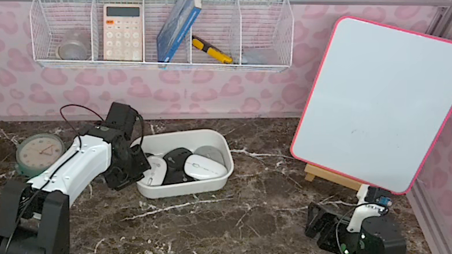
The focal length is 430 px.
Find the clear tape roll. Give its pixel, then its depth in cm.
(70, 49), 99.6 cm
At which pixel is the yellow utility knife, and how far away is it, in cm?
(210, 51), 99.1 cm
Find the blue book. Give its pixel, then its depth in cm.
(180, 21), 90.7 cm
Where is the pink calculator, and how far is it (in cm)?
(122, 22), 96.2 cm
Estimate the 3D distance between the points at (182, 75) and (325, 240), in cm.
58.9
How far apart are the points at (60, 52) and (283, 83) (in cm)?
60.5
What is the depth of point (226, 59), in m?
0.981
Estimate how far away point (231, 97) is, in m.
1.223
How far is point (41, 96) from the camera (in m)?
1.217
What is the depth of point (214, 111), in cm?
126.1
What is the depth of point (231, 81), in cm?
118.1
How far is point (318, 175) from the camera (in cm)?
104.8
